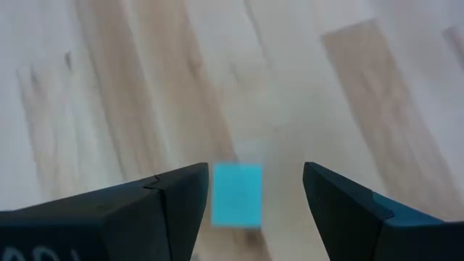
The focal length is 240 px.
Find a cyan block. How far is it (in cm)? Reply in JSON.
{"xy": [237, 187], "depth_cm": 14.5}
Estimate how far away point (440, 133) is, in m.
0.165
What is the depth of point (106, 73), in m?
0.173
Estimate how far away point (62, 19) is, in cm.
18.1
